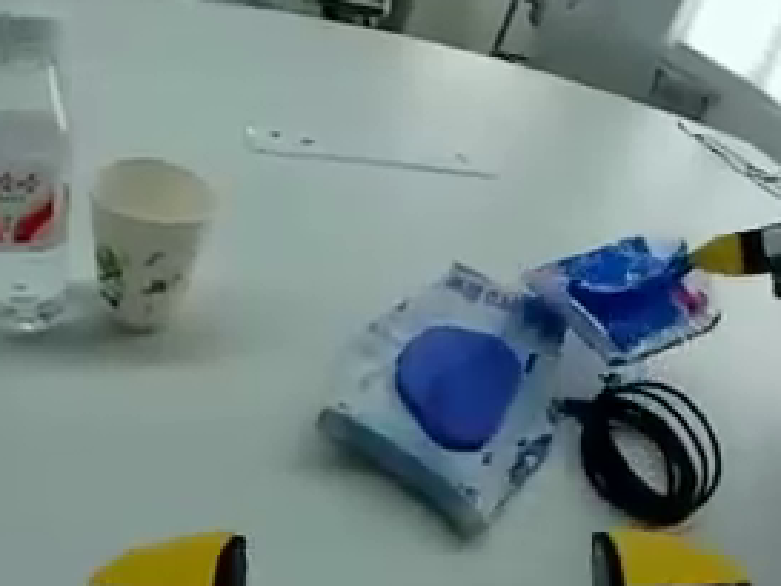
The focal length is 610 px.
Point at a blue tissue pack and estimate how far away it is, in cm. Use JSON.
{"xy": [444, 387], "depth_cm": 36.0}
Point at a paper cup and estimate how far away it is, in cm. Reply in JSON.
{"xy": [147, 250], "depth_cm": 28.9}
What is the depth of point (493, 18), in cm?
340.8
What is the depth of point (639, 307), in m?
0.39
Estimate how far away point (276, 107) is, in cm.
65.4
